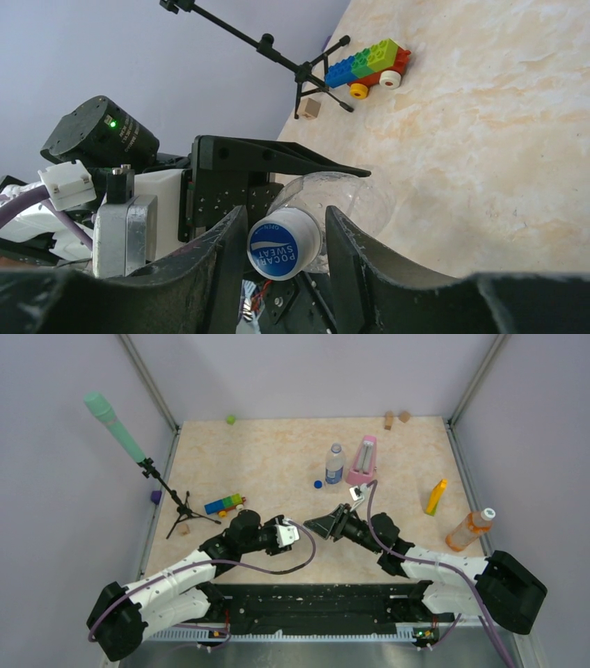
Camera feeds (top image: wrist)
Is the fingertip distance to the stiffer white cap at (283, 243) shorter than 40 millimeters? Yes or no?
Yes
